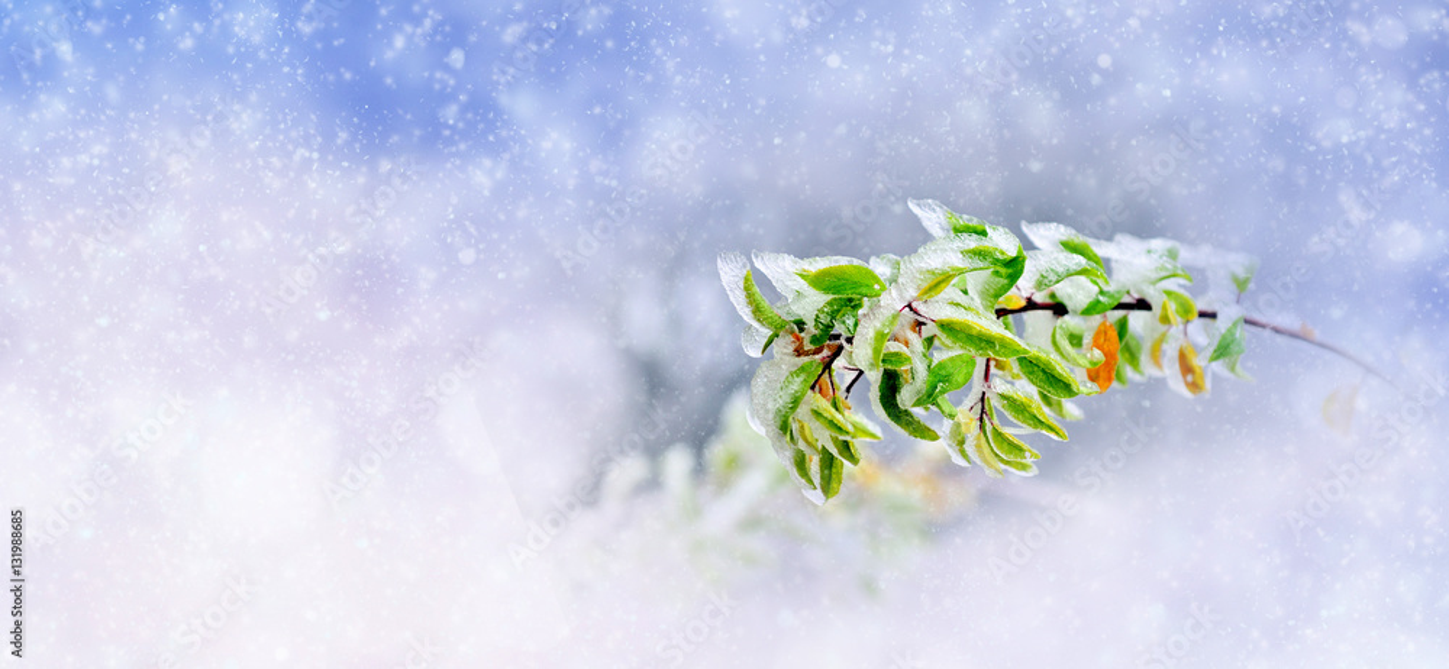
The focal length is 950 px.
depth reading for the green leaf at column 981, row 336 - 10.3 inches
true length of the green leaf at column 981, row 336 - 1.1 inches
